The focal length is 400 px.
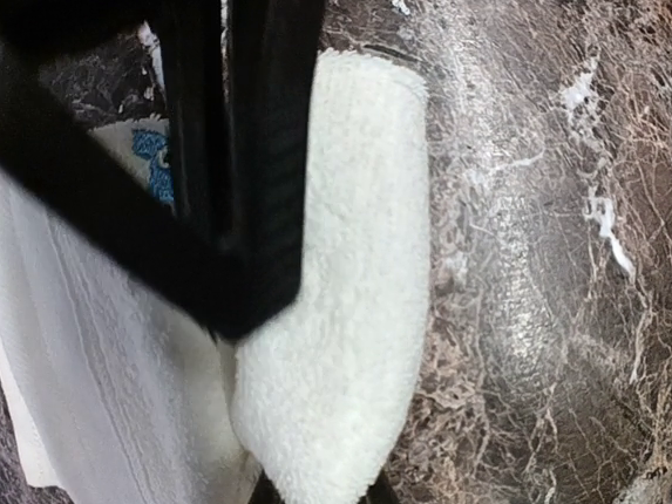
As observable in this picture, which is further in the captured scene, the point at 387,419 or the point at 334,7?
the point at 334,7

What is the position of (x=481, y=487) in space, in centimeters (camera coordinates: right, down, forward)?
(4.6, 7.2, 10.5)

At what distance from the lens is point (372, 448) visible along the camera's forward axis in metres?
0.07

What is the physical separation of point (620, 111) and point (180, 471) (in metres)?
0.18

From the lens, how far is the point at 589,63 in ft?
0.36

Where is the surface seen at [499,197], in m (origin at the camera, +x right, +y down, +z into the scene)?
(0.047, -0.016, 0.110)

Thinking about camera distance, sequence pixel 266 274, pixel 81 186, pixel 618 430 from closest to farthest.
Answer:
pixel 81 186
pixel 266 274
pixel 618 430

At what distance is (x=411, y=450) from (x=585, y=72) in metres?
0.14

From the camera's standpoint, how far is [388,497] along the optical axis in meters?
0.07

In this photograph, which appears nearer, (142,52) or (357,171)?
(357,171)

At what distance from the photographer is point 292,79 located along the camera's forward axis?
0.05 m

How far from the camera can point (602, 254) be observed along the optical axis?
0.352 feet

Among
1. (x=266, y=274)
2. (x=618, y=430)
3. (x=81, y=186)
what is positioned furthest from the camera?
(x=618, y=430)

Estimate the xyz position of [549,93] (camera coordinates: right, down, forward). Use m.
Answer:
(0.069, -0.051, 0.111)

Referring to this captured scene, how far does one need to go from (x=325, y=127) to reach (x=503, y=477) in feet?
0.37

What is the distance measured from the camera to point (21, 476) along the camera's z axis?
0.11 m

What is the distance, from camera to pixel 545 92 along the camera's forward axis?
0.364 ft

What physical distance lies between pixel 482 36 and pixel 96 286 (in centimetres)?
14.4

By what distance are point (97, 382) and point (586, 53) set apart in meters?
0.20

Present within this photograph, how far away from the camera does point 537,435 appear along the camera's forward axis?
10.5 centimetres

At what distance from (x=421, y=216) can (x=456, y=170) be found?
0.05 metres

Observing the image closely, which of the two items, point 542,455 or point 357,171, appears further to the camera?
point 542,455

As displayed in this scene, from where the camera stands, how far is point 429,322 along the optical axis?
4.28 inches
